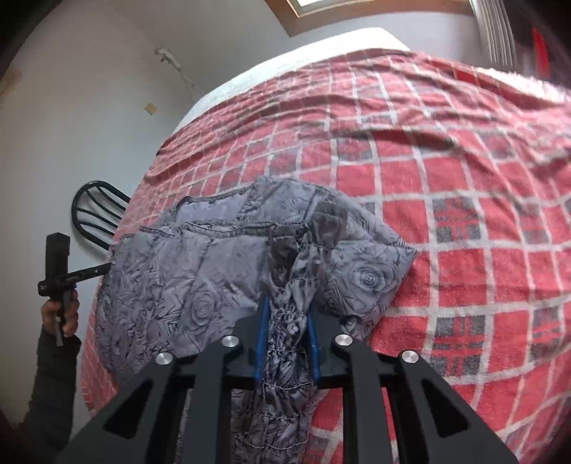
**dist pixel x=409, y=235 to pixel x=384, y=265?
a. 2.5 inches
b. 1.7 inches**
b

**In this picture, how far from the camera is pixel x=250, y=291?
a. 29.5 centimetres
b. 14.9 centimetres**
b

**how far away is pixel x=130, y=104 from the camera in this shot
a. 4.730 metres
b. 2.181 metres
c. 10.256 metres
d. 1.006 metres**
d

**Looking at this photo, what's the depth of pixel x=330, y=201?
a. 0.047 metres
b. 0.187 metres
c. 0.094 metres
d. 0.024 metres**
b

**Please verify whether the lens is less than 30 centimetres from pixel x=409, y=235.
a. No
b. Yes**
b

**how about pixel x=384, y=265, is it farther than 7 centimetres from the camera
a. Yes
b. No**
a

